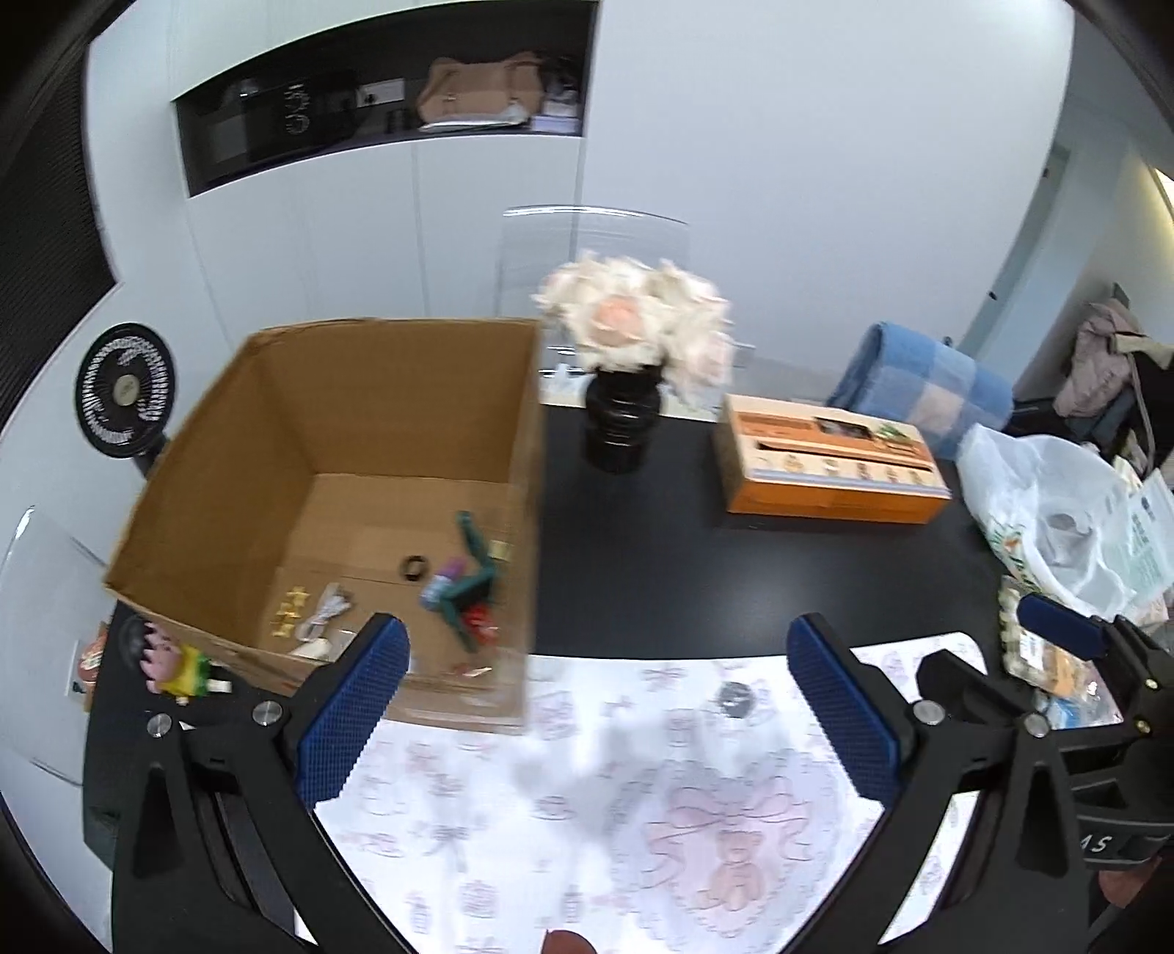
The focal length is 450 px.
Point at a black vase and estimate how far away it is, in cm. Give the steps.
Position in the image: (621, 398)
Edges: (587, 418), (656, 420)
Size in pixels = sqrt((656 - 587)^2 + (420 - 418)^2) = 69 px
Physical size: about 7.6 cm
Depth = focal length * physical size / size in pixels = 450 * 7.6 / 69 = 49.6 cm
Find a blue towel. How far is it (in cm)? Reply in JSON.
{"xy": [902, 376], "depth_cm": 70.4}
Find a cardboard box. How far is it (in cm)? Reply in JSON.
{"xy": [789, 459], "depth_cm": 49.3}
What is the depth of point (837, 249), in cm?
105.4
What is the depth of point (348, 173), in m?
0.844
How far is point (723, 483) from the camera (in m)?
0.541
